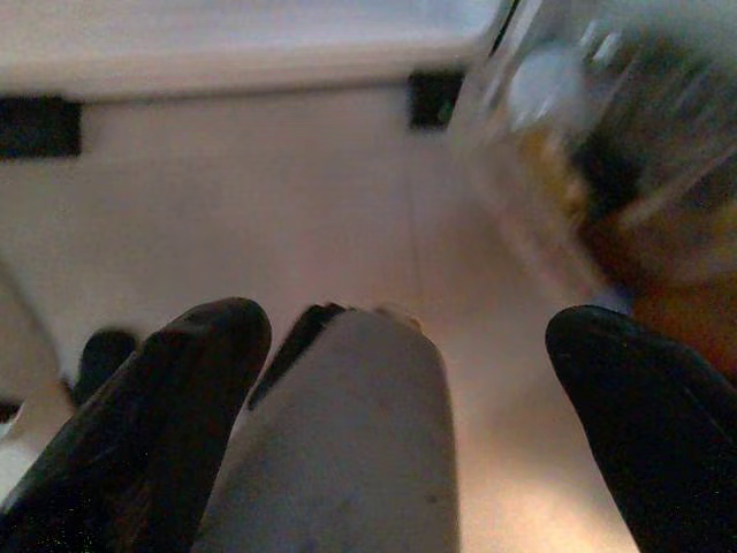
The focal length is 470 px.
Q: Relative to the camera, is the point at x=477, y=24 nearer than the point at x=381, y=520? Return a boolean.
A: false
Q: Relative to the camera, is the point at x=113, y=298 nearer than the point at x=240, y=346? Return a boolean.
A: false
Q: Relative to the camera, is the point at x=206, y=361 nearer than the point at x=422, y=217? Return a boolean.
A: true
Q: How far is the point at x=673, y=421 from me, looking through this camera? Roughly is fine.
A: The point at x=673, y=421 sits about 7 cm away.
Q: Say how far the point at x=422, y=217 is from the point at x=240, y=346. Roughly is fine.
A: Looks like 47 cm.
